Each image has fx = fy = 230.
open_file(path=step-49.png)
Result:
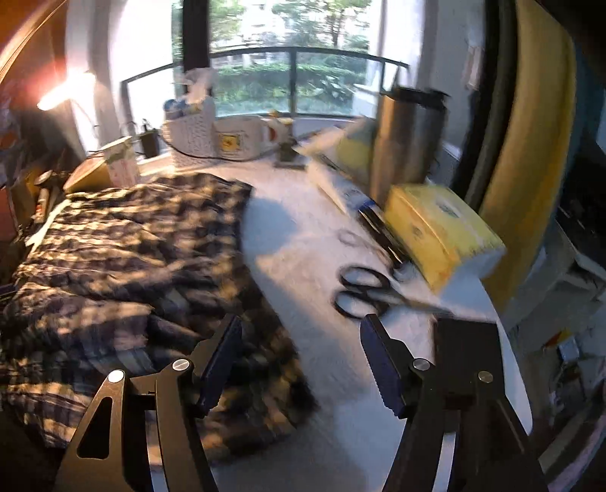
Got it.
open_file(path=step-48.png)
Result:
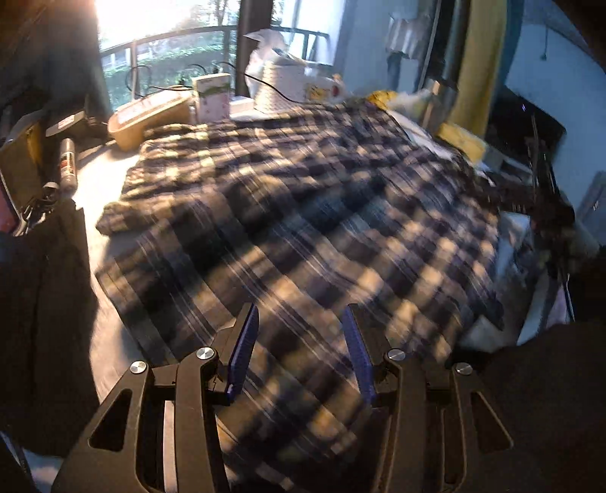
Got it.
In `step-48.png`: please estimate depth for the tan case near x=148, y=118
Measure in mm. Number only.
277
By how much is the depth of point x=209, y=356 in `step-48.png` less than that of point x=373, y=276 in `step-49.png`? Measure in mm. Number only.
127
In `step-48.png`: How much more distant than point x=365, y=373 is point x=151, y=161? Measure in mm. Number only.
174
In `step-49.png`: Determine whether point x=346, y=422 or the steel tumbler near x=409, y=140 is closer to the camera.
point x=346, y=422
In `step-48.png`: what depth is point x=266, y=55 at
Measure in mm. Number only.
348
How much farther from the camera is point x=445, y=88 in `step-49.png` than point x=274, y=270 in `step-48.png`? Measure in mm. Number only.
1019
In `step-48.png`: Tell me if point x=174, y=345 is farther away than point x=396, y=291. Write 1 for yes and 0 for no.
0
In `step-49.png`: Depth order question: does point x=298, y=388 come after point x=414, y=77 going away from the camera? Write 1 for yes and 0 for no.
0
